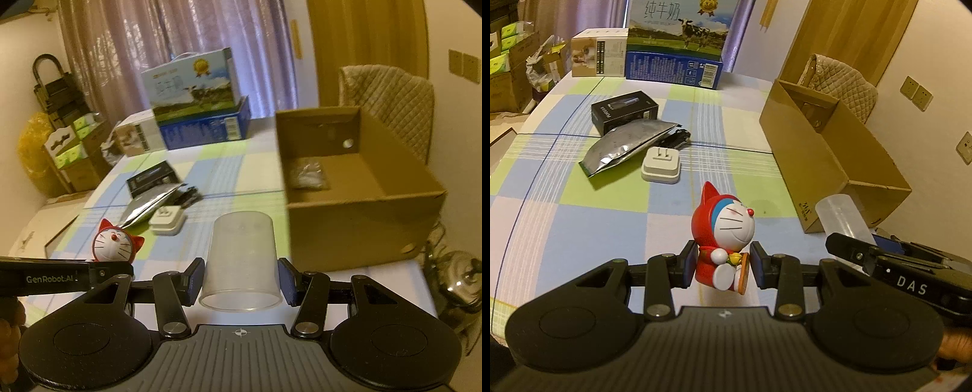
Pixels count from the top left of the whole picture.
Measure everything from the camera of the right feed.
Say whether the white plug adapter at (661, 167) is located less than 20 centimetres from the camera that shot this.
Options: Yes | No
No

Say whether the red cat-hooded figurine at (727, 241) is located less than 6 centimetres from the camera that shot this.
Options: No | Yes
No

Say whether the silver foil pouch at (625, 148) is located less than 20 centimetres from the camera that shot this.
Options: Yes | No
No

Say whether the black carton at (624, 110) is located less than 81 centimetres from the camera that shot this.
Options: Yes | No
Yes

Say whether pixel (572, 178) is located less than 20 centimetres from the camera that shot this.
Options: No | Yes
No

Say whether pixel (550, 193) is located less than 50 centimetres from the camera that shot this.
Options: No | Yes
Yes

